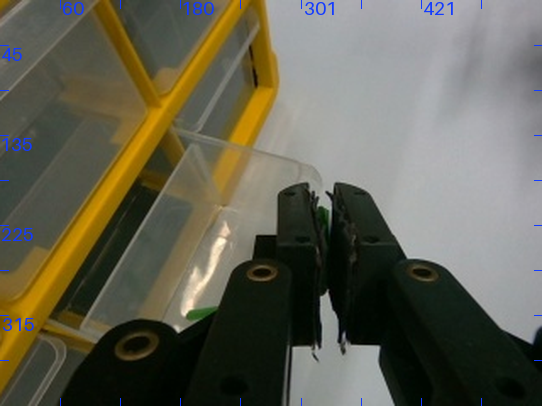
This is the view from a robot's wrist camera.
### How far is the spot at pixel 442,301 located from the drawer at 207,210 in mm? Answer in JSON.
{"estimate_mm": 219}

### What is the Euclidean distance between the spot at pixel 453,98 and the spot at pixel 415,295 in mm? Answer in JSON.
{"estimate_mm": 326}

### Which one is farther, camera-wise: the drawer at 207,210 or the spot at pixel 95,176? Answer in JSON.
{"estimate": "drawer at 207,210"}

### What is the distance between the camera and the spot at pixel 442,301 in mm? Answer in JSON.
{"estimate_mm": 64}

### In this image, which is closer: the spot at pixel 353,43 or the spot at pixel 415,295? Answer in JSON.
{"estimate": "spot at pixel 415,295"}

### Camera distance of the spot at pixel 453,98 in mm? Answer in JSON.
{"estimate_mm": 335}

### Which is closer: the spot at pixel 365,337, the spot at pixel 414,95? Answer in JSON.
{"estimate": "spot at pixel 365,337"}

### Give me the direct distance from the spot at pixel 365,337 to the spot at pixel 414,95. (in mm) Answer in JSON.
{"estimate_mm": 313}

